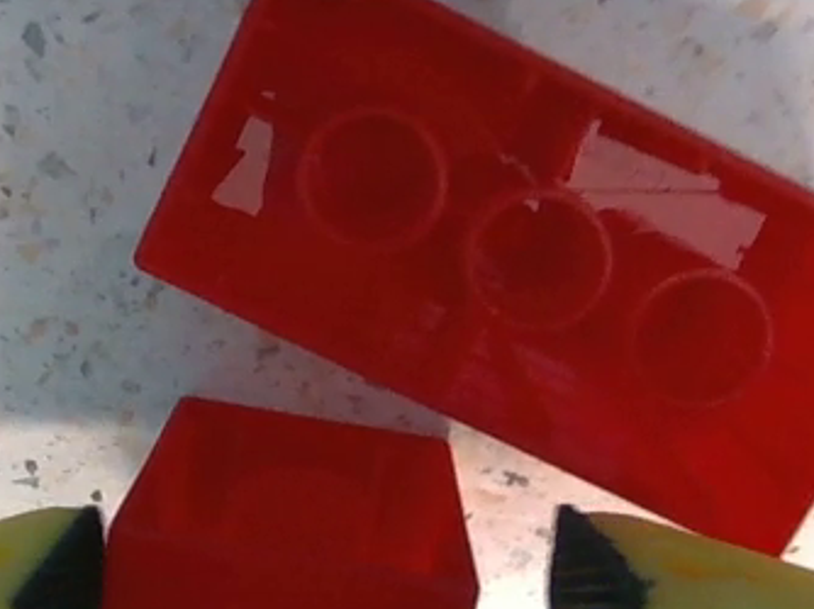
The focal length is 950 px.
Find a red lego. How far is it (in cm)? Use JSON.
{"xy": [405, 193], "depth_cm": 8.1}
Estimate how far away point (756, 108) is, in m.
0.10
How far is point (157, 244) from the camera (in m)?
0.08
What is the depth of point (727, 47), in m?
0.10
